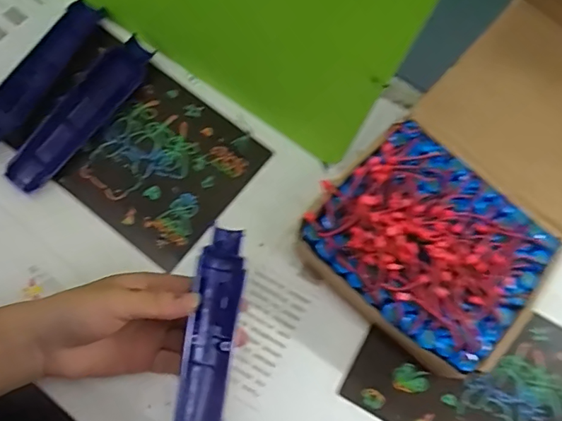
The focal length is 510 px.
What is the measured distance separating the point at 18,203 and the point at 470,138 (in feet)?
1.224

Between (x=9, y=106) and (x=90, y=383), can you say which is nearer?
(x=90, y=383)

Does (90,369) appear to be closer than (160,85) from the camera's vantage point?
Yes

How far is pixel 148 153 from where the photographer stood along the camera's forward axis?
434 millimetres

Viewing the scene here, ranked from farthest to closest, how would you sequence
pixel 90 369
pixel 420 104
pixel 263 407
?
pixel 420 104 > pixel 263 407 > pixel 90 369

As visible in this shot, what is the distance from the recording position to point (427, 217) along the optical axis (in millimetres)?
386

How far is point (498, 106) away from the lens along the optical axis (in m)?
0.421

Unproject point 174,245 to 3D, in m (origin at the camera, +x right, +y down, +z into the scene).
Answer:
(-0.088, 0.029, 0.412)

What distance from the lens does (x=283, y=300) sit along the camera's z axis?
413mm

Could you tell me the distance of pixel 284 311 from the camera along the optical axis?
1.351 feet

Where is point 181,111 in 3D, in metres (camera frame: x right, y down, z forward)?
(-0.090, -0.089, 0.451)

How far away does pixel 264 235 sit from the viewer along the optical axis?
42.4 cm

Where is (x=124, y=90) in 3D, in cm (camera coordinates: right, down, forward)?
(-13.9, -10.6, 44.1)

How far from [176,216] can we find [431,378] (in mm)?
247

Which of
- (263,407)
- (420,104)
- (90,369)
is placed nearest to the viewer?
(90,369)

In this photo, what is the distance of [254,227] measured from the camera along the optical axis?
0.424 meters

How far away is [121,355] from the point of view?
35.4cm

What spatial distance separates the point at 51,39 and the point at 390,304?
360 millimetres

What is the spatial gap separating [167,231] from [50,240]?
93 mm

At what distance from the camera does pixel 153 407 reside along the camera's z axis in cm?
36.7

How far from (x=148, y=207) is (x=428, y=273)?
228 millimetres

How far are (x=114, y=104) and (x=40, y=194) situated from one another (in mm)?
101

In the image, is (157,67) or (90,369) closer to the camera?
(90,369)
